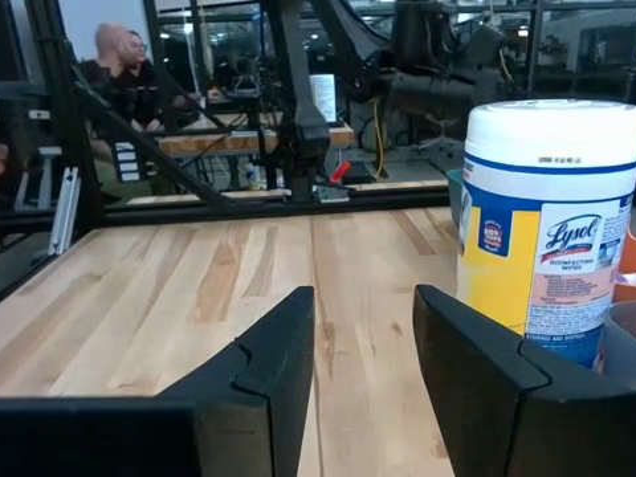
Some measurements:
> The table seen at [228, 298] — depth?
19.5 in.
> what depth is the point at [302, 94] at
27.3 in.
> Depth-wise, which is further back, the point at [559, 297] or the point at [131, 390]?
The point at [131, 390].
